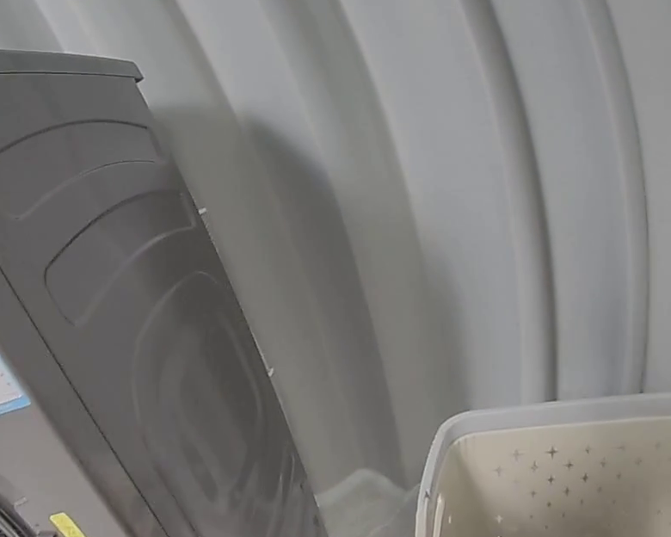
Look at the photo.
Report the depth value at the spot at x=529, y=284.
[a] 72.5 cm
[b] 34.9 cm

[a]

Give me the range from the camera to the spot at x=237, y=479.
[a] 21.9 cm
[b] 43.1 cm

[b]

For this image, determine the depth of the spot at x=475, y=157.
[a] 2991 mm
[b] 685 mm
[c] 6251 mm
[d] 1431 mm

[b]

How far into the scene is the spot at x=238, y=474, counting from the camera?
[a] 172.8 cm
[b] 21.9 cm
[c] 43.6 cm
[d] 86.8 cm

[c]

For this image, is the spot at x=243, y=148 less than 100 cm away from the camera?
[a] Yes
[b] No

[a]

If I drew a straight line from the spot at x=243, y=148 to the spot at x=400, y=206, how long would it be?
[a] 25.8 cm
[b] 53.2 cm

[a]

